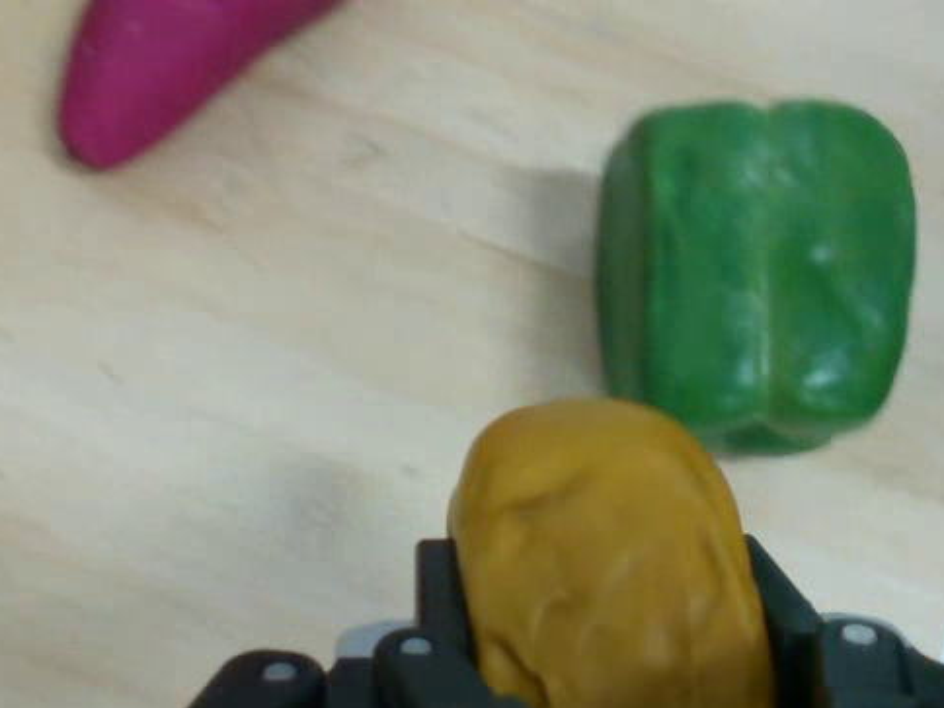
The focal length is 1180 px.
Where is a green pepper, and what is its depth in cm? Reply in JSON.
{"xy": [755, 229], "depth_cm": 26.1}
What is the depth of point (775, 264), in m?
0.261
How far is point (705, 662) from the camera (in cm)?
15.5
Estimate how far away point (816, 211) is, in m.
0.262
